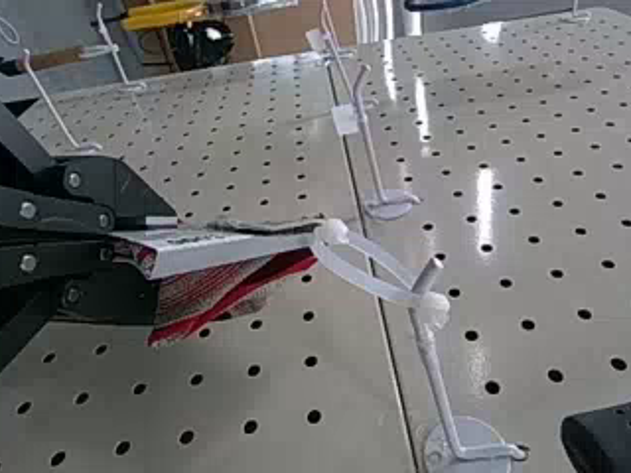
<question>How far back from the lens is the surface at column 411, row 432? [m] Return JSON.</question>
<answer>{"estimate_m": 0.181}</answer>
<question>How far apart are the surface at column 273, row 395 and the surface at column 300, row 164 in real space, point to point? [m] Return JSON.</question>
<answer>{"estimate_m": 0.212}</answer>
<question>distance from camera to the surface at column 515, row 174? [m] Return JSON.</question>
<answer>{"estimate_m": 0.302}</answer>
<question>Which lies at the greater depth: the surface at column 184, row 209 or the surface at column 211, row 138? Return JSON.</question>
<answer>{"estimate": "surface at column 211, row 138"}</answer>
<question>Which one is deeper in the image, the surface at column 273, row 395 or the surface at column 300, row 164? Return JSON.</question>
<answer>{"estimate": "surface at column 300, row 164"}</answer>
<question>i need the depth for the surface at column 363, row 158
[m] Return JSON.</question>
<answer>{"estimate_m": 0.360}</answer>
